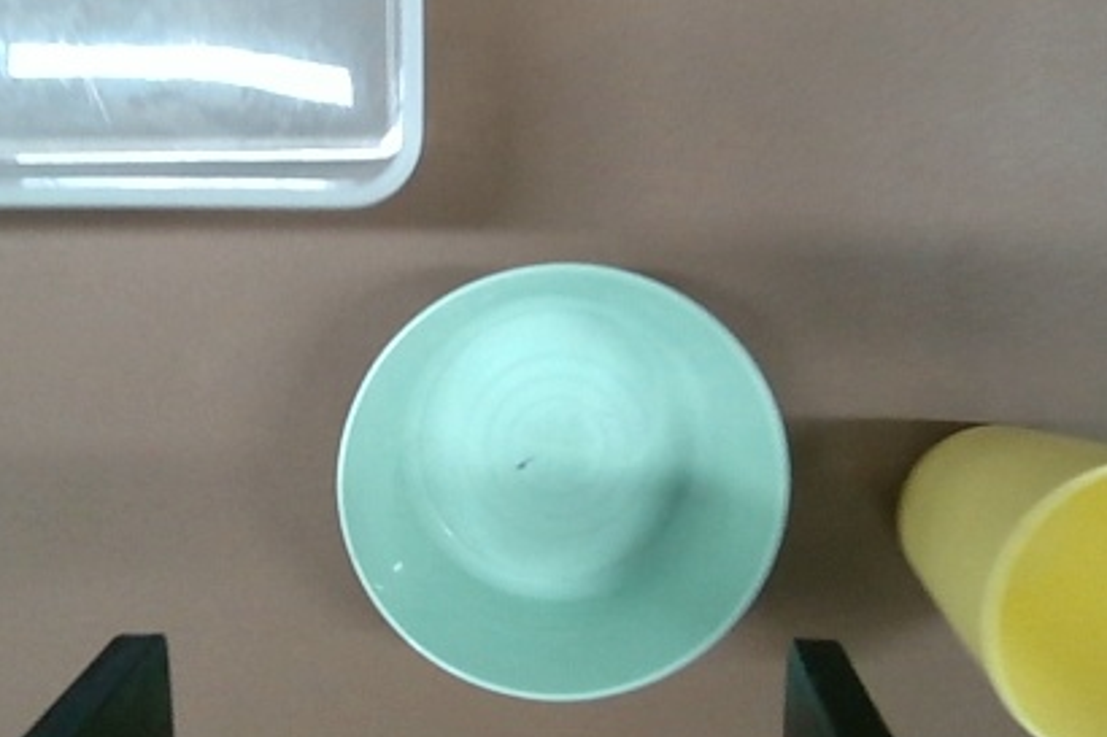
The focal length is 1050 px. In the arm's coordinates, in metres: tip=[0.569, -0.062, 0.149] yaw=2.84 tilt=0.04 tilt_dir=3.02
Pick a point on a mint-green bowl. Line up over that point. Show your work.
Mint-green bowl: at (568, 476)
Where the gripper would land: (491, 468)
Error right in the picture ≈ 0.023 m
Error up in the picture ≈ -0.003 m
Picture right, in the arm's axes = (cos(yaw), sin(yaw)) = (cos(2.84), sin(2.84)) = (-0.955, 0.297)
Picture up, in the arm's axes = (-sin(yaw), cos(yaw)) = (-0.297, -0.955)
Move = error right × picture right + error up × picture up = 0.023 × (-0.955, 0.297) + (-0.003) × (-0.297, -0.955) = (-0.021, 0.010) m
Target = tip + move = (0.569, -0.062) + (-0.021, 0.010) = (0.548, -0.052) m
Length of the move = √((-0.021)² + 0.010²) = 0.023 m
Already lined up (within 0.02 m)? 0.023 ≥ 0.02, so no
